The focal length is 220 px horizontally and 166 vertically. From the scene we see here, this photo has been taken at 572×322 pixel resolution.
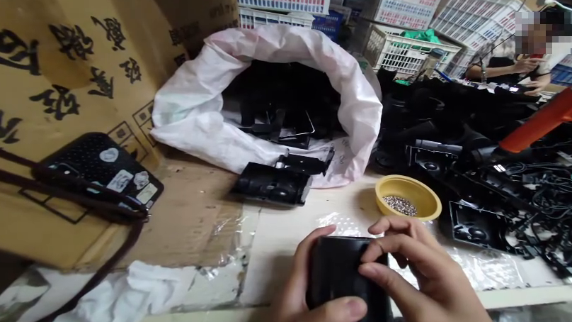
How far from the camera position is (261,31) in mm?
309

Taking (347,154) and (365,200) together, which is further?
(347,154)

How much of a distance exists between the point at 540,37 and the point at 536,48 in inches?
3.09

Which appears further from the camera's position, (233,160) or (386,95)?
(386,95)

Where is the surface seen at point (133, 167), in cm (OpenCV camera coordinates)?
(-18.7, 0.7, 33.4)

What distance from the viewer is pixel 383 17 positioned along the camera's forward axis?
5.676 feet

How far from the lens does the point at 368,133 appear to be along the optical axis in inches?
14.41

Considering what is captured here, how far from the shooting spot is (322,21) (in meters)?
2.543

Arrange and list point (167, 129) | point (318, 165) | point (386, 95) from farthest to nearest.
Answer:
point (386, 95) → point (318, 165) → point (167, 129)

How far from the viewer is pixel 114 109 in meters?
0.304

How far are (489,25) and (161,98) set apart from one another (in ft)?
6.952

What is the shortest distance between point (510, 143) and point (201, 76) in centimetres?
51.2

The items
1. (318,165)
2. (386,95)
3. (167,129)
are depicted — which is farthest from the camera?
(386,95)

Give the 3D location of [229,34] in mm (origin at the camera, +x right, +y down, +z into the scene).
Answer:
(-81, -242, 313)

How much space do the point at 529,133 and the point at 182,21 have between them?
63.5 cm

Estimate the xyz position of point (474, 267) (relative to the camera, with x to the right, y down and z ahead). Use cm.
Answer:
(27.5, 20.8, 31.2)

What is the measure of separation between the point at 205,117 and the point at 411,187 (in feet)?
1.252

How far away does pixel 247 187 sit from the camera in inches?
15.34

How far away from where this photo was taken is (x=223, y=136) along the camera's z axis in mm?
387

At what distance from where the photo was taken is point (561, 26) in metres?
0.765

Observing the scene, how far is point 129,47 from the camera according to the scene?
29.9cm

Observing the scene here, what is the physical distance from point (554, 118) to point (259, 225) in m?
0.471

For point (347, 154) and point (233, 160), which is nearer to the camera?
point (233, 160)
